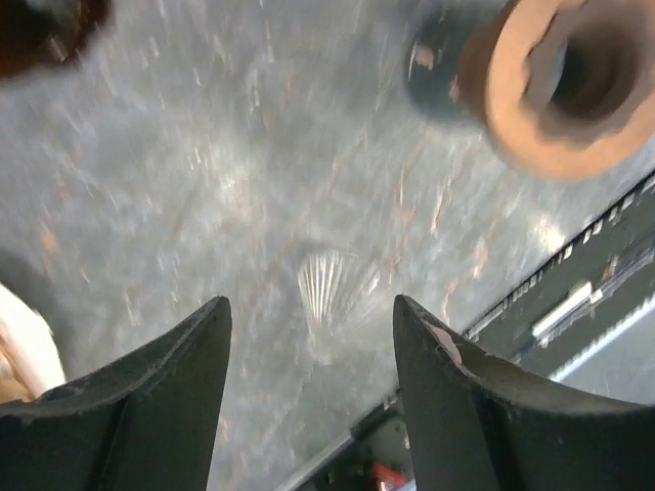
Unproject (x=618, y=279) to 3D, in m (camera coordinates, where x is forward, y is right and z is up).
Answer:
(0.435, 0.283, -0.033)

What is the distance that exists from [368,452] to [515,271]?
24.3 centimetres

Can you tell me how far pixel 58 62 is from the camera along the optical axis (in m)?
0.288

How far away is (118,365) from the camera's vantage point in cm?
8.6

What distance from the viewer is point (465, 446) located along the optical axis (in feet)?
0.248

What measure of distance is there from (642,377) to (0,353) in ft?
2.026

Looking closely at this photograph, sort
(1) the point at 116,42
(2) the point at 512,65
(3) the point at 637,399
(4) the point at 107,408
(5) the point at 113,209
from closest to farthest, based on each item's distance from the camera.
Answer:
(4) the point at 107,408, (2) the point at 512,65, (1) the point at 116,42, (5) the point at 113,209, (3) the point at 637,399

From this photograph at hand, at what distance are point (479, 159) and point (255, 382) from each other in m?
0.284

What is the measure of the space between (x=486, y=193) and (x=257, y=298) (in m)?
0.216

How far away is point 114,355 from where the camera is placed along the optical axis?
0.384 metres

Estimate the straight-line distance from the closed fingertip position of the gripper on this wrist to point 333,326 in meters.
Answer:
0.266

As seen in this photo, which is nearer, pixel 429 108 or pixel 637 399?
pixel 429 108

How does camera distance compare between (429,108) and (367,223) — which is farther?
(367,223)

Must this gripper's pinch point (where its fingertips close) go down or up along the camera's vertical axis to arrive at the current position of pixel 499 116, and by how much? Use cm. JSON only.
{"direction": "up", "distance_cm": 7.8}

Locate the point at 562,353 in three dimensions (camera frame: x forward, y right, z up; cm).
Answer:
(46.2, 24.3, -11.2)

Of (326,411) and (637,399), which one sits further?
(637,399)

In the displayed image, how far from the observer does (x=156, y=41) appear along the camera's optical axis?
29.4cm

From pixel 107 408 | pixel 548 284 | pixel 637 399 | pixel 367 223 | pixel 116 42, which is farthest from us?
pixel 637 399

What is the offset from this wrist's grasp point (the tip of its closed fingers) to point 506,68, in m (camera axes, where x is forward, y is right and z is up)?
(0.047, 0.084, 0.097)

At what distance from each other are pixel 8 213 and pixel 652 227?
551mm

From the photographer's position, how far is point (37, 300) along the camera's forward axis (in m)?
0.352

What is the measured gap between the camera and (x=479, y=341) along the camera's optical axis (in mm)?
442

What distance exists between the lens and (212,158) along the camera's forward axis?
33.0 centimetres

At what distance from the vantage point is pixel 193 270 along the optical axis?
0.364m

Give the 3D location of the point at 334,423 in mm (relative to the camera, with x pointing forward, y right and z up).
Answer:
(457, 7, -185)

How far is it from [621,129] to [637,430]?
0.733ft

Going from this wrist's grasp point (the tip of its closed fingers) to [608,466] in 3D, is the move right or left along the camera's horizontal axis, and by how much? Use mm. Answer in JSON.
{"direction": "right", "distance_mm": 34}
